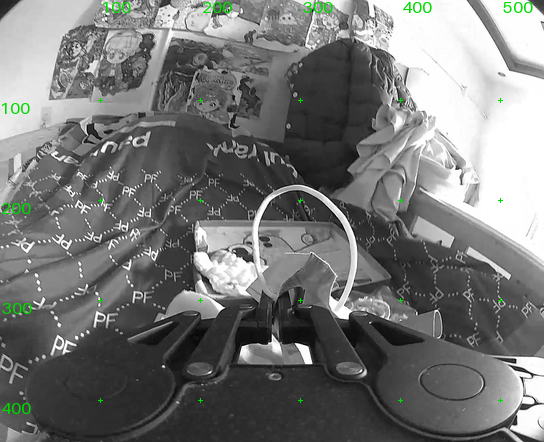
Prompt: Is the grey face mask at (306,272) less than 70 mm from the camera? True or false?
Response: False

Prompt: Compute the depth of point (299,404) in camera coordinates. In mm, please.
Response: Roughly 48 mm

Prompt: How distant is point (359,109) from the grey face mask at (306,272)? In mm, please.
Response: Roughly 851 mm

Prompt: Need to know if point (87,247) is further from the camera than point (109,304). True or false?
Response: True

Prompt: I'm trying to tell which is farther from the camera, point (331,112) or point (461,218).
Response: Point (331,112)

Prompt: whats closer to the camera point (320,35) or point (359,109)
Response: Point (359,109)

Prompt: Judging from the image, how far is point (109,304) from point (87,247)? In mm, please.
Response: Roughly 132 mm

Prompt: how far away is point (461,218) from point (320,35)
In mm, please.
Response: Roughly 1204 mm

